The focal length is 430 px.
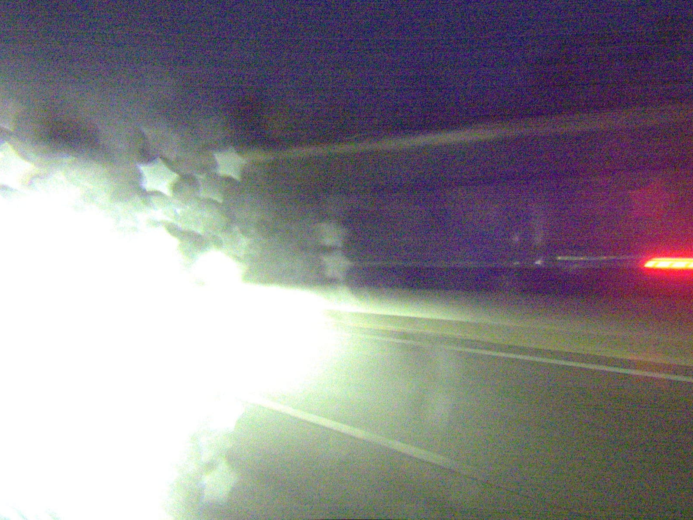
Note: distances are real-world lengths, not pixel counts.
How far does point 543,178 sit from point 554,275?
1602 cm

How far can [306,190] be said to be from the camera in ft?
88.7

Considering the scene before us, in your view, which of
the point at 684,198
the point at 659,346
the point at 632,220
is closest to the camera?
the point at 659,346

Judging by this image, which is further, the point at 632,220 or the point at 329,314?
the point at 632,220

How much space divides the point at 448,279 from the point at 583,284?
3053 millimetres

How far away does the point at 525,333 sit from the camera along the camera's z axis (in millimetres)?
7583

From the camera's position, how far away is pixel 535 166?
2034cm

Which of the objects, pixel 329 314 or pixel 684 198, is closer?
pixel 329 314

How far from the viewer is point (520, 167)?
67.5ft

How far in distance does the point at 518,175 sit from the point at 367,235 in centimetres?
1131

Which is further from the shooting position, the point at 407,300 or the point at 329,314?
the point at 329,314

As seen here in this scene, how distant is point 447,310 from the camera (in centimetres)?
880

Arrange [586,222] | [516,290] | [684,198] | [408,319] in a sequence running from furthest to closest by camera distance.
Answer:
[586,222] > [684,198] > [408,319] > [516,290]

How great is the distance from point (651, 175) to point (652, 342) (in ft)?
55.2

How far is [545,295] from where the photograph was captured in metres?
7.58

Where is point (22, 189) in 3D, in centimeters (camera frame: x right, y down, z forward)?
(-2073, -439, 2835)

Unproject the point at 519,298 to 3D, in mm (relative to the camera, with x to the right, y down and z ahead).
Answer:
(3152, 681, 7789)

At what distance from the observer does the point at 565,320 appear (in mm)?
7233

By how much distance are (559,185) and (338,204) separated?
622 inches

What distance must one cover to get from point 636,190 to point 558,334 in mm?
16743

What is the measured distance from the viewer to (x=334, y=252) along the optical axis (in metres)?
33.7

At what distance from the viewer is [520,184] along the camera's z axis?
76.8ft

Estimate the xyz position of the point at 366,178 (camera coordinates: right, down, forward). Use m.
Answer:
(1.05, -4.18, 22.74)
